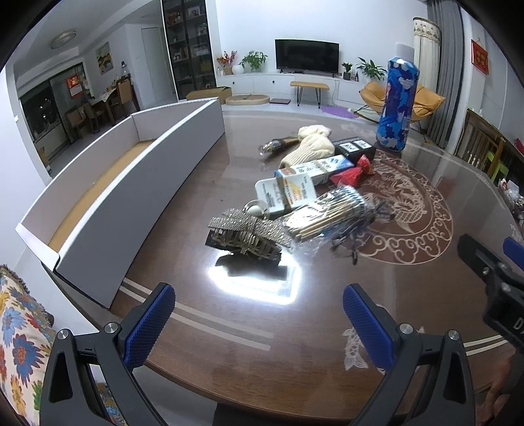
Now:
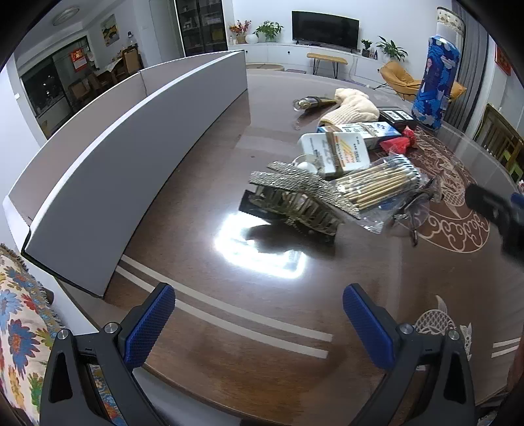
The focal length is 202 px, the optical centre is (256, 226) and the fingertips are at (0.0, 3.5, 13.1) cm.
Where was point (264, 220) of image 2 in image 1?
[225, 251]
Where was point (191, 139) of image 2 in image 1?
[175, 186]
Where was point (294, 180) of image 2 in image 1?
[238, 223]
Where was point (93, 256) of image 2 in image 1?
[103, 277]
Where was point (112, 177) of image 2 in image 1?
[117, 220]
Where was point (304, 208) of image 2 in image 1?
[250, 241]
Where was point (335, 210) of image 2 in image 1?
[271, 242]
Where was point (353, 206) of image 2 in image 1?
[286, 238]
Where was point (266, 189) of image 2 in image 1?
[220, 229]
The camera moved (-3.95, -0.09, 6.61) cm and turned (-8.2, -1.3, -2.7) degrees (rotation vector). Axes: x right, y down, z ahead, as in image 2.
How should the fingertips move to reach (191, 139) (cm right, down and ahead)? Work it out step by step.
In image 1: (175, 186)
Lens distortion: too large to triangulate
Depth by eye: about 25.8 cm
Right of the camera: about -9.2 cm
Down from the camera: about -12.4 cm
From the fingertips = (right, down, depth) - fingertips = (-9.2, -12.4, 25.8) - (0.0, 3.5, 13.1) = (-9.2, -15.9, 12.7) cm
Between the fingers? no
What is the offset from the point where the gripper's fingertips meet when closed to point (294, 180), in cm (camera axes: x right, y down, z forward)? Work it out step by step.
In image 1: (238, 223)
Lens distortion: small
Corrected for the turn = (238, 223) rotated by (8.2, 1.3, 2.7) degrees = (243, 193)
Disparity in x = 243 - 294 = -51 px
Pixels from centre = 243 - 256 = -13 px
Depth = (focal length * move right - pixels from centre * move ahead) / disparity = (202 * (-3.95) - (-13) * 6.61) / (-51) = (-797.9 - (-85.93)) / (-51) = -711.97 / (-51) = 14.0 cm
Right of the camera: about 2.8 cm
Down from the camera: about -3.3 cm
From the fingertips = (right, down, depth) - fingertips = (2.8, -3.3, 14.0) - (0.0, 3.5, 13.1) = (2.8, -6.8, 0.9) cm
Between the fingers? no
